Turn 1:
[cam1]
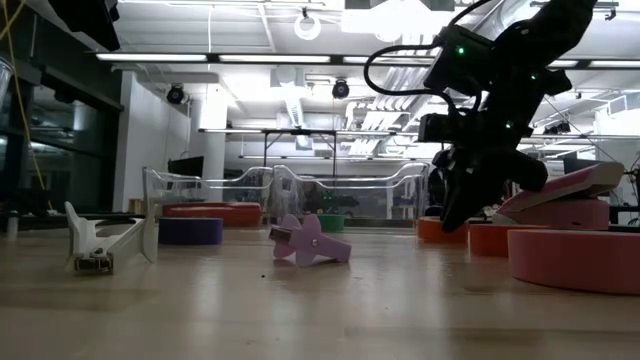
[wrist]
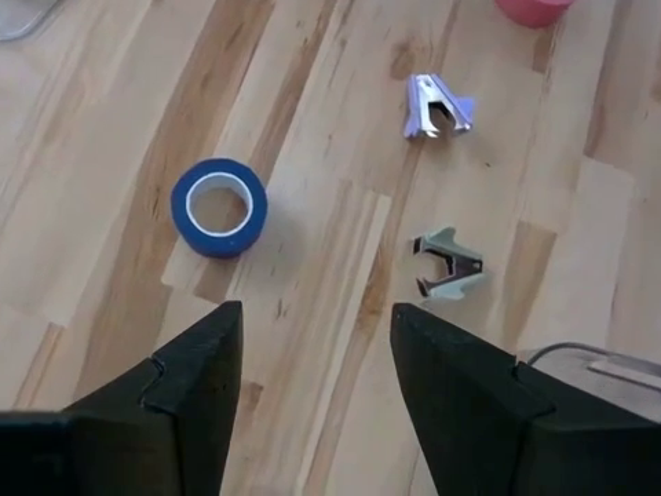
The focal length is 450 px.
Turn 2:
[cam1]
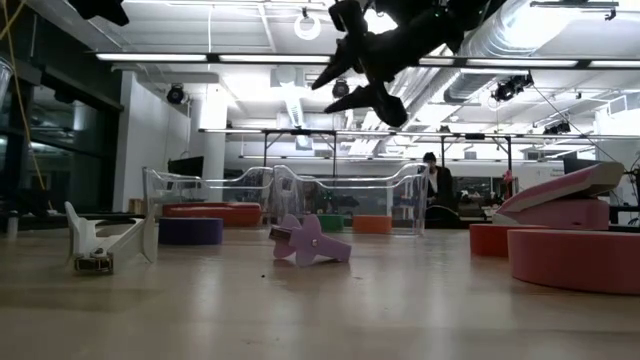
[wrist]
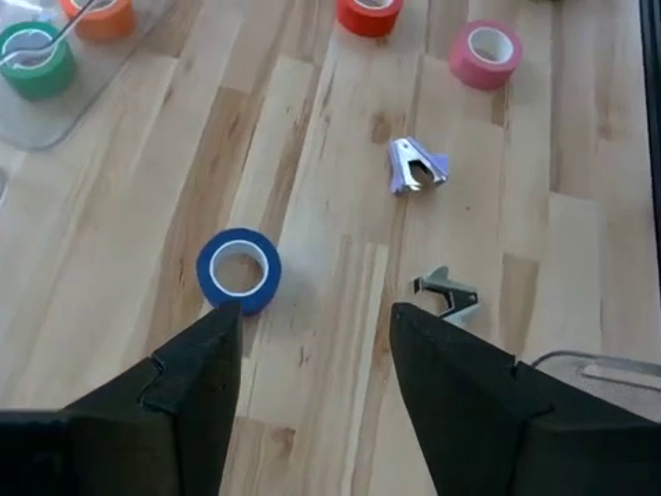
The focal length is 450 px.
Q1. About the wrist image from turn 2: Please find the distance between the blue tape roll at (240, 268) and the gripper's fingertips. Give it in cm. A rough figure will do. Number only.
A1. 24

